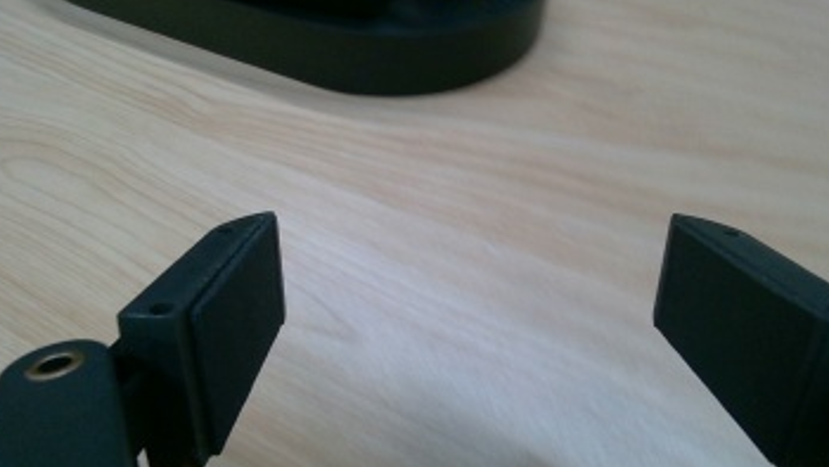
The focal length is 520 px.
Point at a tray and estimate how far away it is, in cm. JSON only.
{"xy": [401, 53], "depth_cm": 20.2}
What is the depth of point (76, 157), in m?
0.190
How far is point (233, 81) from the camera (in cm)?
22.3
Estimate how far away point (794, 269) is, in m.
0.076
